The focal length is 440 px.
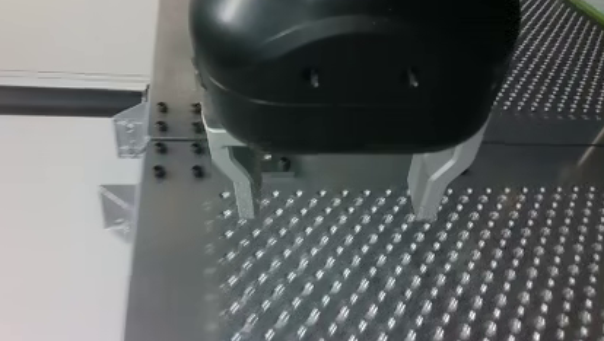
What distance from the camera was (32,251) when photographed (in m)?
0.33

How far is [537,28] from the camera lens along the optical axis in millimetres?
768

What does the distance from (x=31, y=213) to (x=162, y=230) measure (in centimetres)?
12.2

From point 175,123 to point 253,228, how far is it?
141 millimetres

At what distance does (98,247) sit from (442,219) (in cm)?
27.7

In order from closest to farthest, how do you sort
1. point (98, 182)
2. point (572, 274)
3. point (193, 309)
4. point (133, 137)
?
1. point (193, 309)
2. point (572, 274)
3. point (98, 182)
4. point (133, 137)

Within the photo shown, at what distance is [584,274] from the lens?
1.143 ft

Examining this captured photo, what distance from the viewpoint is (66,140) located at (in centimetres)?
43.4

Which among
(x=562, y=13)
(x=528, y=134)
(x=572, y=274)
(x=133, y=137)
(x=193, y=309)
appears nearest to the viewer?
(x=193, y=309)

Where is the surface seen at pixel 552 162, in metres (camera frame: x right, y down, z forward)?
(0.261, -0.008, 0.462)

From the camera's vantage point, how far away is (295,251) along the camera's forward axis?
0.32 m

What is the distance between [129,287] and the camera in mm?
277

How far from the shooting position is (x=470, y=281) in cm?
32.4

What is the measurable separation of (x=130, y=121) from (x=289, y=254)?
0.719ft

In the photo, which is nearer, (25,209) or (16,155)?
(25,209)

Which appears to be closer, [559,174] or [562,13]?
[559,174]

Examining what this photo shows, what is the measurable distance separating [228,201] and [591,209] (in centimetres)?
33.5

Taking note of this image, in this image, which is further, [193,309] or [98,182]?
[98,182]

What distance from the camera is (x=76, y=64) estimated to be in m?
0.50

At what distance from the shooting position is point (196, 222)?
0.33 m

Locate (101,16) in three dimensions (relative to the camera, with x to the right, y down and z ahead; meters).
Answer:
(-0.262, -0.201, 0.591)

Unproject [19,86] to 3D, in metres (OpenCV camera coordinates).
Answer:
(-0.285, -0.085, 0.454)

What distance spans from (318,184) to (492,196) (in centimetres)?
16.2
